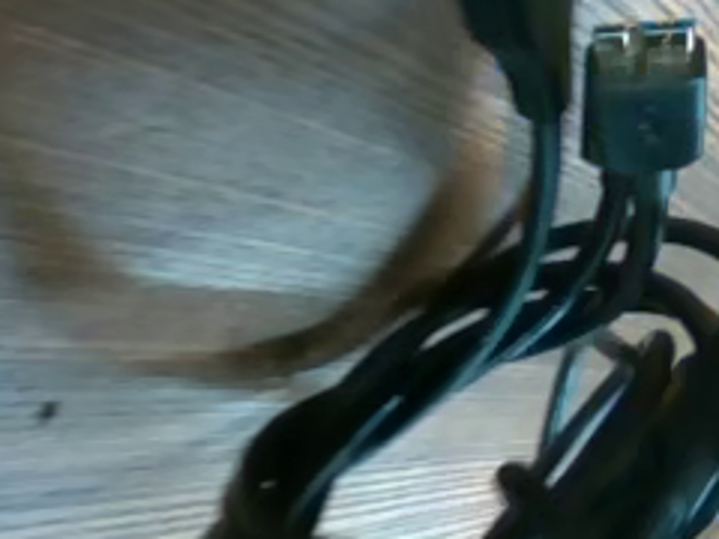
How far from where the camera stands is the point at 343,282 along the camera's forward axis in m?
0.192

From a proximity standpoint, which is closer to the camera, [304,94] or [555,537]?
[555,537]

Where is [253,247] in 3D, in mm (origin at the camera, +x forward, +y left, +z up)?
(170, 16, 3)

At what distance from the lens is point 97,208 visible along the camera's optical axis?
145mm

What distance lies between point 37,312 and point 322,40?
5.7 cm

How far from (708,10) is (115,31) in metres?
0.115

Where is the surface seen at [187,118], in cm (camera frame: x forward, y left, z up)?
(14.1, 2.2, 2.0)

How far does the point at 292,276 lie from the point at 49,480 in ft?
0.189

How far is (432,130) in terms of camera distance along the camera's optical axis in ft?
0.561

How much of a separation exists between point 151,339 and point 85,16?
66 mm

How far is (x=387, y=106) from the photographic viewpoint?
0.526ft

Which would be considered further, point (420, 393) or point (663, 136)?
point (420, 393)

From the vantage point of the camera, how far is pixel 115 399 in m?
0.181

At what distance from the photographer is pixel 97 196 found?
0.144 meters

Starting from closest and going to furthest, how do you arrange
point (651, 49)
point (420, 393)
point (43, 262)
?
point (651, 49)
point (43, 262)
point (420, 393)

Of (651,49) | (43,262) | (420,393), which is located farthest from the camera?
(420,393)

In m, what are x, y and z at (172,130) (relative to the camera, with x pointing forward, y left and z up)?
(0.142, 0.024, 0.018)

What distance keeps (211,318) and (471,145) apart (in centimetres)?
5.5

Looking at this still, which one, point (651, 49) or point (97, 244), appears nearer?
point (651, 49)

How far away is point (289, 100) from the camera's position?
0.148 meters

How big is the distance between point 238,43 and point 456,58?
0.127 feet

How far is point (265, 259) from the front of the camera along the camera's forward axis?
6.82 inches

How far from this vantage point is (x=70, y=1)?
0.120 meters
